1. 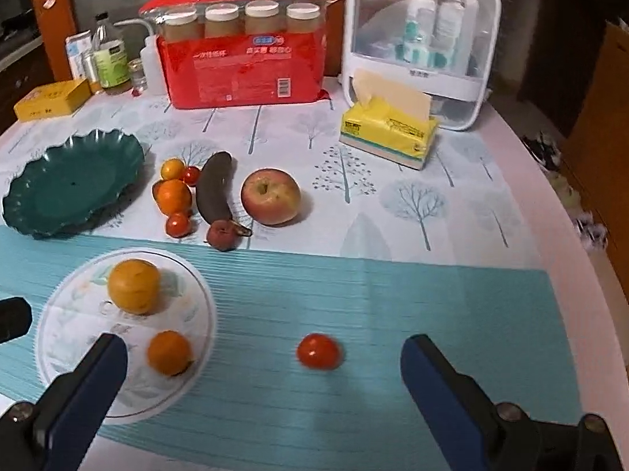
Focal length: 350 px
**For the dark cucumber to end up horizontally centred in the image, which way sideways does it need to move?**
right

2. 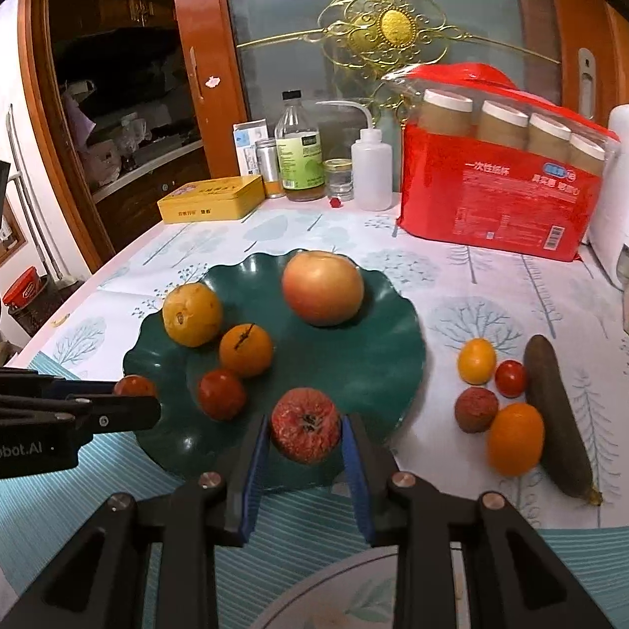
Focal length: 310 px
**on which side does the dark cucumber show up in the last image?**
right

